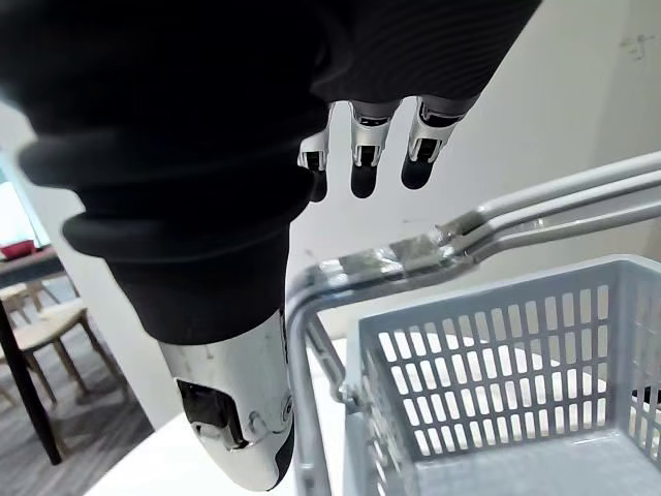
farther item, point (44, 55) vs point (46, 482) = point (46, 482)
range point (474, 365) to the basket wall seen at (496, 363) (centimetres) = 4.6
